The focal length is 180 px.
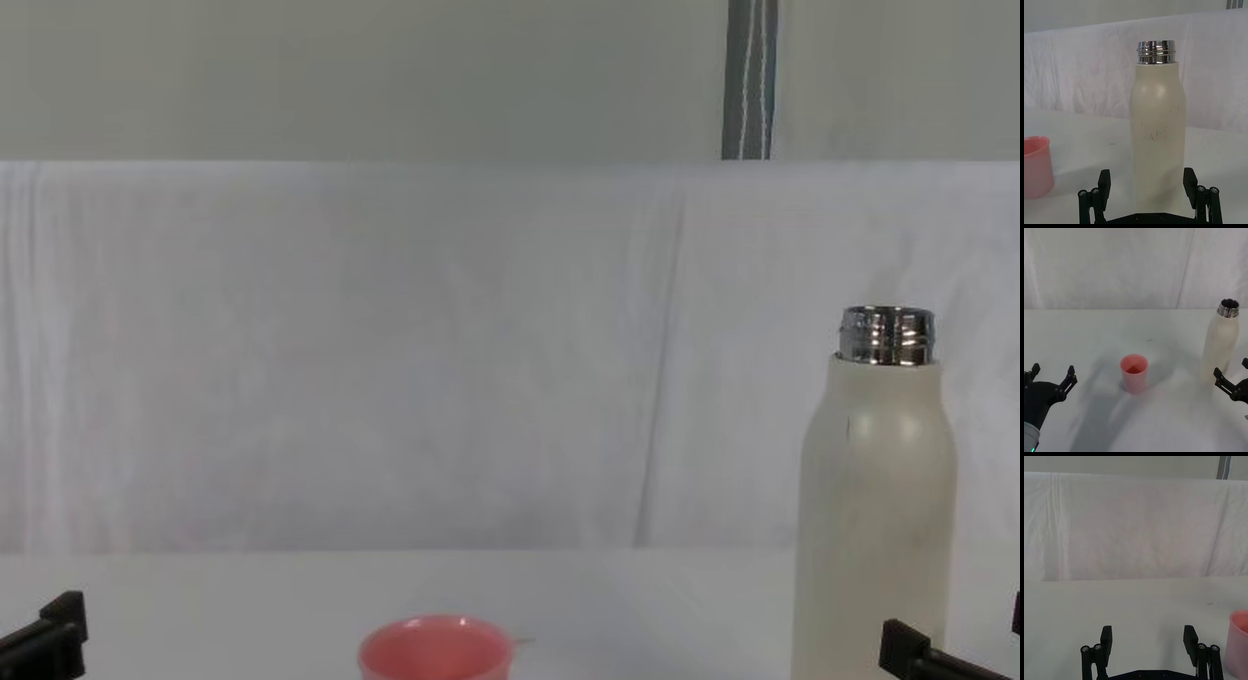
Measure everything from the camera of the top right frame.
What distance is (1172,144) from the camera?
199 mm

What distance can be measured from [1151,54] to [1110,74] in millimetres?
490

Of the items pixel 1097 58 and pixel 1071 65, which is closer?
pixel 1097 58

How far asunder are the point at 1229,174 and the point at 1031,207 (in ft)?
1.08

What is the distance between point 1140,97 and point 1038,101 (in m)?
0.81

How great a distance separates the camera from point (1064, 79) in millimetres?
757

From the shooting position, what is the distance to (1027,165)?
0.879 feet

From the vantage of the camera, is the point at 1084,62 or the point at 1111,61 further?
the point at 1084,62

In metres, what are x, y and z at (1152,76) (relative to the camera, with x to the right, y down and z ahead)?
(0.016, -0.036, 0.187)

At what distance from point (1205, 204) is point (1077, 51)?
2.244 feet

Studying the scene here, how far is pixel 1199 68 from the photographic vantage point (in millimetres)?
528

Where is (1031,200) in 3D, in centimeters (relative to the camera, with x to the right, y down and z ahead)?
(-16.7, 14.1, 29.1)

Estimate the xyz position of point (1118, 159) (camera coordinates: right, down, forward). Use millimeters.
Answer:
(-38, 101, 389)

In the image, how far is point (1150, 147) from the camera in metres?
0.20

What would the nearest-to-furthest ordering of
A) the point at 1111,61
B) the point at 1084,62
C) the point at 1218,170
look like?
the point at 1218,170
the point at 1111,61
the point at 1084,62

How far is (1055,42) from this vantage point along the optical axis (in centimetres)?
72.1

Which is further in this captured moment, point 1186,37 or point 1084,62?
point 1084,62

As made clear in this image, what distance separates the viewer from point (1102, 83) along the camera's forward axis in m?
0.69

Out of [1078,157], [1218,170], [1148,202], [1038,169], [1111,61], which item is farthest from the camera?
[1111,61]

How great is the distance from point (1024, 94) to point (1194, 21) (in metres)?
0.81

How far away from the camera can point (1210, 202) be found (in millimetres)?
136

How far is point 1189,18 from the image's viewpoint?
19.81 inches

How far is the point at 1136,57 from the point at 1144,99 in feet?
1.45
